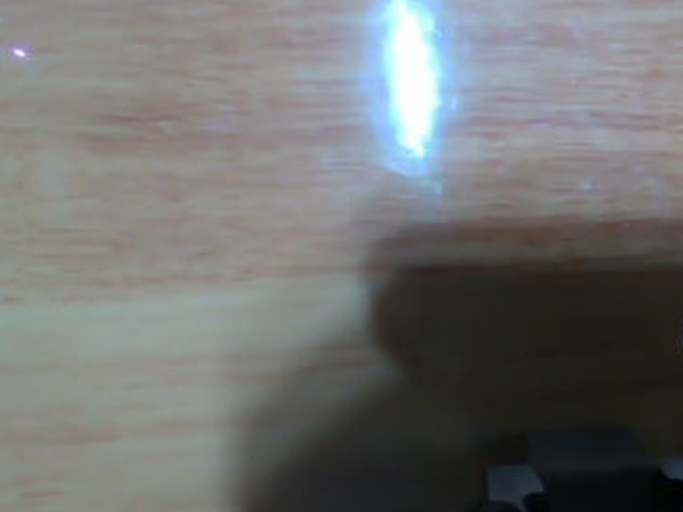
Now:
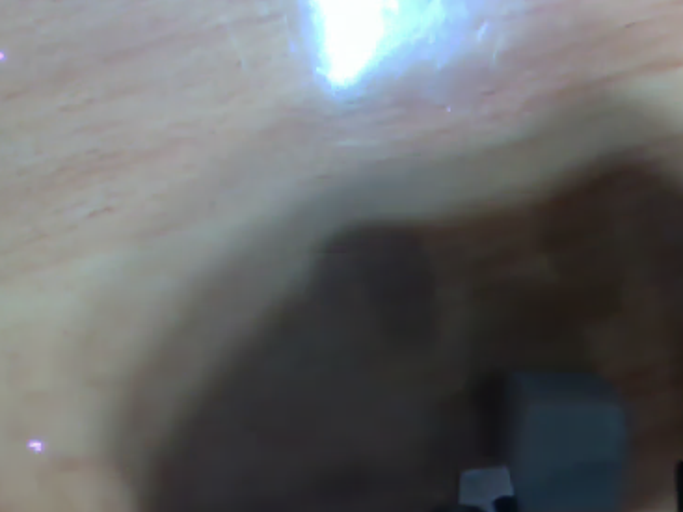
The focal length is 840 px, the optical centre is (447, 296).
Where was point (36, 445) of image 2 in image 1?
out of view
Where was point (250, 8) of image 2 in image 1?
out of view
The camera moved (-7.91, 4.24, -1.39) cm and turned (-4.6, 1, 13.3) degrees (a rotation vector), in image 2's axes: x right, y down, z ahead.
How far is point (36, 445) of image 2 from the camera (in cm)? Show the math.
Match in image 1: out of view, so can't triangulate
Estimated depth ≈ 23.9 cm
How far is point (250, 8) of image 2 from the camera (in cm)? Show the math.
Match in image 1: out of view, so can't triangulate
Estimated depth ≈ 21.7 cm
